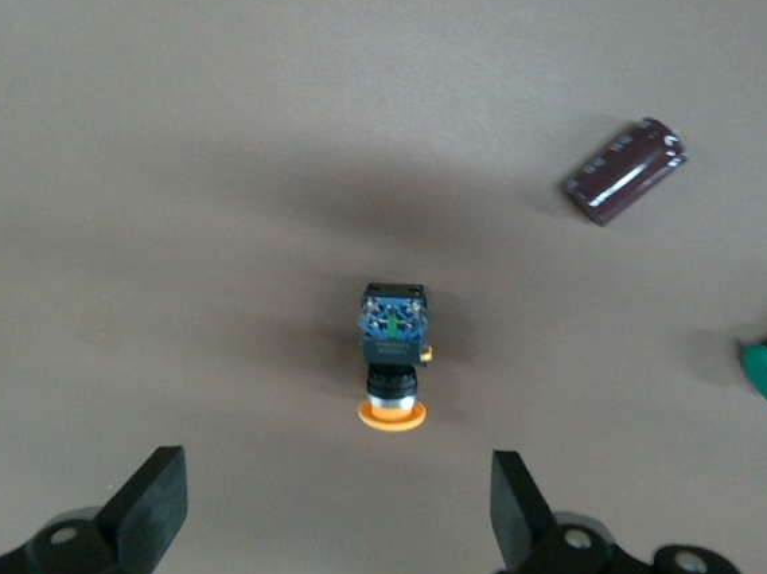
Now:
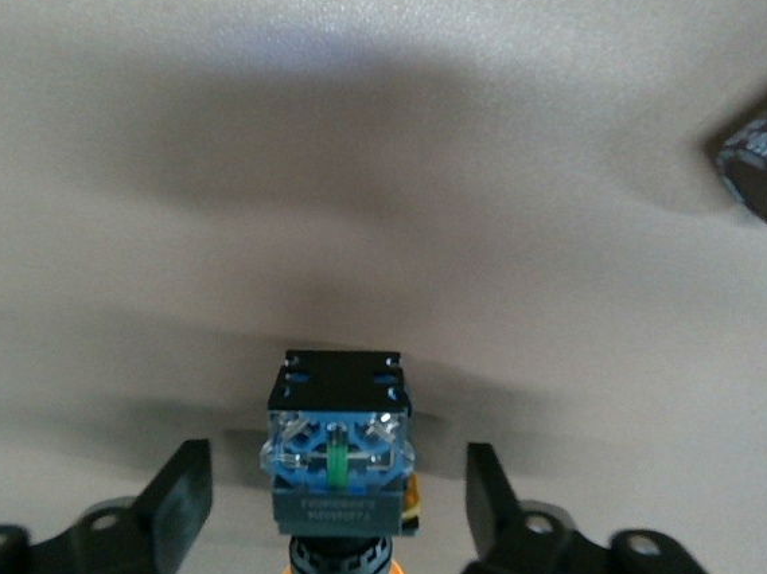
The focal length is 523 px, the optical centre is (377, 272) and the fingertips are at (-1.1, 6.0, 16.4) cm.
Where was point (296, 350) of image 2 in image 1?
[373, 282]
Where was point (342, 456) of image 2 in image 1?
[394, 321]
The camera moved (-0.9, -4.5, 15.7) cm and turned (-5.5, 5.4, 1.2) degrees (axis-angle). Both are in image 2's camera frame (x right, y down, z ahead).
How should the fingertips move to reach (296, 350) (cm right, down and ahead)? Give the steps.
Match in image 1: (373, 282)
Lens distortion: small
Corrected for the turn = (373, 282) rotated by (5.5, -5.4, -1.2) degrees = (323, 232)
Shift in y = 232 - 350 = -118 px
Pixels from centre = 232 - 272 = -40 px
Depth = (focal length * move down - pixels from centre * move ahead) / shift = (523 * (-4.5) - (-40) * 15.7) / (-118) = (-2353.5 - (-628)) / (-118) = -1725.5 / (-118) = 14.6 cm
Right of the camera = (x - centre x) * depth / focal length = (296 - 377) * 14.6 / 523 = -2.3 cm
Down from the camera = (y - centre y) * depth / focal length = (350 - 272) * 14.6 / 523 = 2.2 cm
From the fingertips = (right, down, depth) - fingertips = (-2.3, 2.2, 14.6) - (-1.1, 6.0, 16.4) = (-1.2, -3.8, -1.8) cm
Is that point where the fingertips would close? no
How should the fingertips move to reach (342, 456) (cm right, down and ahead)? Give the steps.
Match in image 1: (394, 321)
Lens distortion: small
Corrected for the turn = (394, 321) rotated by (5.5, -5.4, -1.2) degrees = (345, 271)
Shift in y = 271 - 456 = -185 px
Pixels from centre = 271 - 272 = -1 px
Depth = (focal length * move down - pixels from centre * move ahead) / shift = (523 * (-4.5) - (-1) * 15.7) / (-185) = (-2353.5 - (-15.7)) / (-185) = -2337.8 / (-185) = 12.6 cm
Right of the camera = (x - centre x) * depth / focal length = (342 - 377) * 12.6 / 523 = -0.8 cm
Down from the camera = (y - centre y) * depth / focal length = (456 - 272) * 12.6 / 523 = 4.4 cm
From the fingertips = (right, down, depth) - fingertips = (-0.8, 4.4, 12.6) - (-1.1, 6.0, 16.4) = (0.3, -1.6, -3.8) cm
Is that point where the fingertips would close? no
